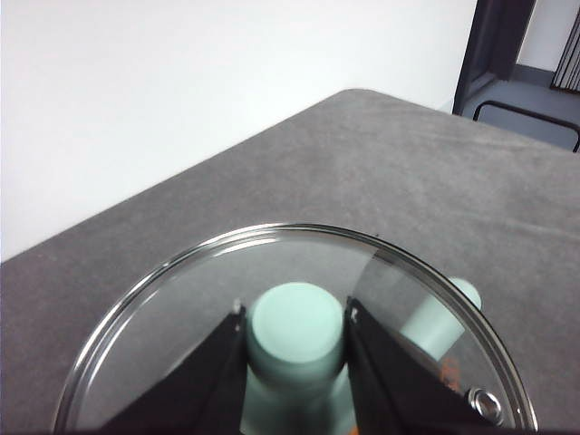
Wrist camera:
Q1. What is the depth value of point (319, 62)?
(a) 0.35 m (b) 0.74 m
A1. b

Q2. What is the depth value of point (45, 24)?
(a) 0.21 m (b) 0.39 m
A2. b

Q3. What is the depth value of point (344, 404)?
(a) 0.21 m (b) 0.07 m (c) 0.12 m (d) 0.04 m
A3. c

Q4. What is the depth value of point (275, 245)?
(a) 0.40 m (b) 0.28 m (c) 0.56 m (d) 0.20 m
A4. d

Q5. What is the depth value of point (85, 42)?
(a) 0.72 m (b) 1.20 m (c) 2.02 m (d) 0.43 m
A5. d

